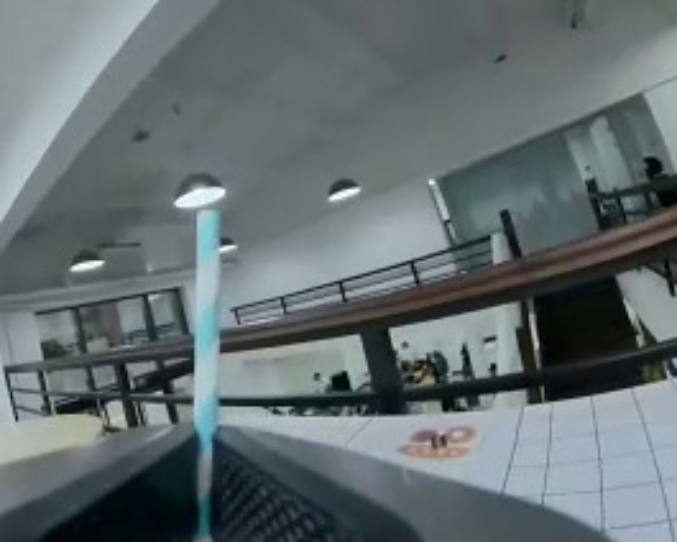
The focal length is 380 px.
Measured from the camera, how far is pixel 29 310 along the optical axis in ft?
14.59

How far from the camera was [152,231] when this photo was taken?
5.81m

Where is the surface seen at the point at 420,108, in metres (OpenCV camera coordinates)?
(1.357, -2.467, 5.905)

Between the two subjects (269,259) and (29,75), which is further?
(269,259)

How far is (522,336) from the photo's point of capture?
4589mm

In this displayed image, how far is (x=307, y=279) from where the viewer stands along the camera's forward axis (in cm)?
679.6

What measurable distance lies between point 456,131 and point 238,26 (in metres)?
3.77

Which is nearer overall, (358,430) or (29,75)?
(358,430)

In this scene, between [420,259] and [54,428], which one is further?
[420,259]

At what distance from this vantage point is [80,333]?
488.6 centimetres

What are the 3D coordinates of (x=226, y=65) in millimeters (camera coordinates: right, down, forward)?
(-1121, -2264, 3743)

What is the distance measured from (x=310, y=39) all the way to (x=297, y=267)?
3888 mm

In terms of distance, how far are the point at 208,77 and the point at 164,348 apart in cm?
362.1

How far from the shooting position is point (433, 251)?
638.7 centimetres

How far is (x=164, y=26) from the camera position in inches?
46.43

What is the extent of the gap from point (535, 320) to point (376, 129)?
3708 millimetres

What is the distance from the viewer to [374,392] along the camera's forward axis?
93.5 centimetres
